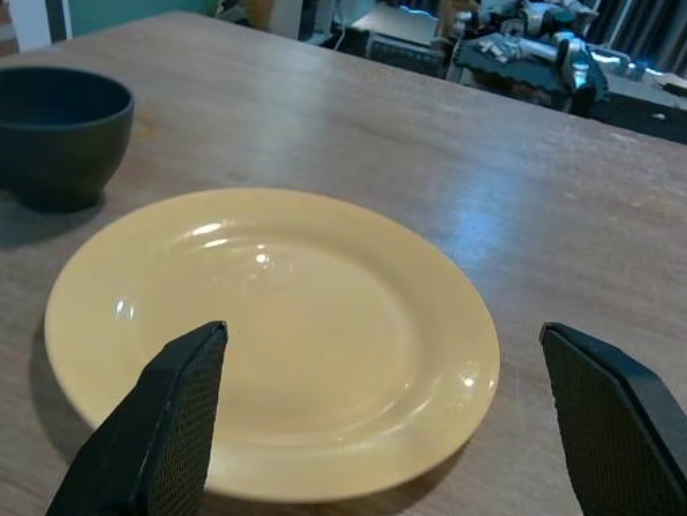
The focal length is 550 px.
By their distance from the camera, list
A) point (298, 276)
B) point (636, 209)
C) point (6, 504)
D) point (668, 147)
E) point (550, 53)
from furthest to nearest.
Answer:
1. point (550, 53)
2. point (668, 147)
3. point (636, 209)
4. point (298, 276)
5. point (6, 504)

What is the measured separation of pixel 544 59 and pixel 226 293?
68.41 inches

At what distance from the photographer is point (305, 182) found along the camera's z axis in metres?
0.393

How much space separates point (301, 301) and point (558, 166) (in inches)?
12.97

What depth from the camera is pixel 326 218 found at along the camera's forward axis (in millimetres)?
329

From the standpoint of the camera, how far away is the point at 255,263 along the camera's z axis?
0.956 ft

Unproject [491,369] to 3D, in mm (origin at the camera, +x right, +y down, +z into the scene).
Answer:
(64, 49, 238)

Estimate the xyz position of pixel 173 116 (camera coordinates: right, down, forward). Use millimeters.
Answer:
(-146, -120, 462)

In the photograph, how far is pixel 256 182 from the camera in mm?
382

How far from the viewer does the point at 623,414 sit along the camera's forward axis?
79mm

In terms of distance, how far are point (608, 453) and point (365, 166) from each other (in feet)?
1.207

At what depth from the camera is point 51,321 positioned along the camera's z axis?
0.220 metres

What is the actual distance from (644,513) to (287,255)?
0.797 ft

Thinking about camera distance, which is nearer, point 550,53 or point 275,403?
point 275,403

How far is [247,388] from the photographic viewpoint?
21.9 centimetres

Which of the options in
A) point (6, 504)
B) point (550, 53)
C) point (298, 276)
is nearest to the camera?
point (6, 504)

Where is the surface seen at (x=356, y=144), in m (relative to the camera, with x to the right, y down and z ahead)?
(0.011, -0.097, 0.469)

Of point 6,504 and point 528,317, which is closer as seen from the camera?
point 6,504

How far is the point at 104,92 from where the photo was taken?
337mm

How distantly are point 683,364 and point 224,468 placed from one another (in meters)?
0.245

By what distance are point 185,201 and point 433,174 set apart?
0.208m

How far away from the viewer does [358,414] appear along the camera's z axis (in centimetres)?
21.7

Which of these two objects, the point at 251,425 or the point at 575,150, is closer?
the point at 251,425
